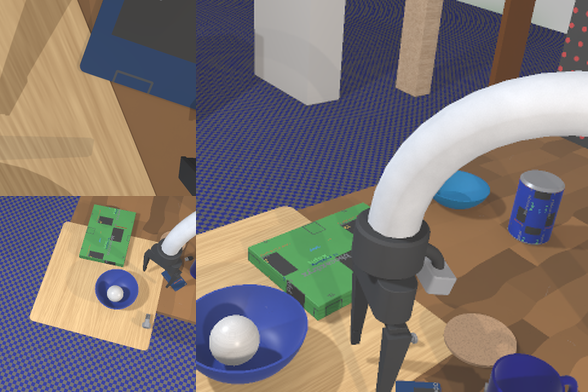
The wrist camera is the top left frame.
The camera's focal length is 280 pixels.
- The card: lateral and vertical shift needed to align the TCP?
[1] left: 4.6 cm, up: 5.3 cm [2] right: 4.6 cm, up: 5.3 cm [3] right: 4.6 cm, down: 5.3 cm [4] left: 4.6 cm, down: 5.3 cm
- 2
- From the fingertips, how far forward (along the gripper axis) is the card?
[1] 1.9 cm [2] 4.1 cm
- 1
